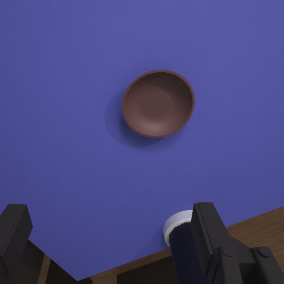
Input: Work out how far the bowl at pixel (158, 103) is from the camera's viewpoint. Measure in m. No need to be exact.
Output: 0.34 metres
Input: Work out how far the spot at (161, 225) is from the camera's viewpoint. Measure in m. No need to be exact.
Output: 0.47 metres
Input: Work out how far the spot at (177, 97) is from the camera's viewpoint. Measure in m. No need to be exact.
Output: 0.34 metres
